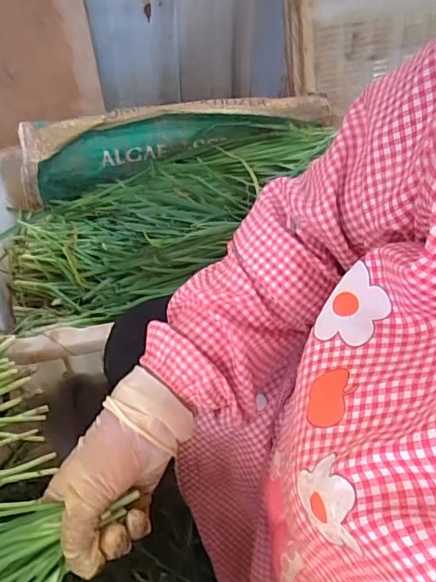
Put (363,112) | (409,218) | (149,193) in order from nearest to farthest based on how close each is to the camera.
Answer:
(409,218) → (363,112) → (149,193)

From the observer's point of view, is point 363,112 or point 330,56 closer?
point 363,112

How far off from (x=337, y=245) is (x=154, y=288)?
0.388m

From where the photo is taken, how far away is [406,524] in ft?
0.588

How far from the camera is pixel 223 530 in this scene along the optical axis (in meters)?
0.497

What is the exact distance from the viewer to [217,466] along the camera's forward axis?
46.1 cm

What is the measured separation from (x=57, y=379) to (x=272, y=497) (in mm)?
331

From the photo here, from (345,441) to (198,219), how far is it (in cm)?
60.2

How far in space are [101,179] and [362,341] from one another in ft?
2.414

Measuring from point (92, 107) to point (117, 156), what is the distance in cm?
39.3

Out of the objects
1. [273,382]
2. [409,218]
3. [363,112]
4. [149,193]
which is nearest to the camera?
[409,218]

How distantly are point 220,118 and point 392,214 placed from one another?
2.154 ft

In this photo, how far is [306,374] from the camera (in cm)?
27.7

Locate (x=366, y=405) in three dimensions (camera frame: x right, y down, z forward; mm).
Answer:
(71, 55, 235)

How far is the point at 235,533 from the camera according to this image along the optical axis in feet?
1.617

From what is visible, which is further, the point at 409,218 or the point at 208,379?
the point at 208,379

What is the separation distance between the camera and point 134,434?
331 mm

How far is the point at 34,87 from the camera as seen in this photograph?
1.116 m

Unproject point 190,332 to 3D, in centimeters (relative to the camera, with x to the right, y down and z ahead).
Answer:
(-1.9, 3.0, 35.7)

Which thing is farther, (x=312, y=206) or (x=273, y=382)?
(x=273, y=382)

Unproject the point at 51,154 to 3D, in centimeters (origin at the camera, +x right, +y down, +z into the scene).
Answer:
(-27.3, -22.2, 82.2)

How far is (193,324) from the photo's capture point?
0.359 meters

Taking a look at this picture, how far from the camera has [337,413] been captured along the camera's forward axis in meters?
0.244
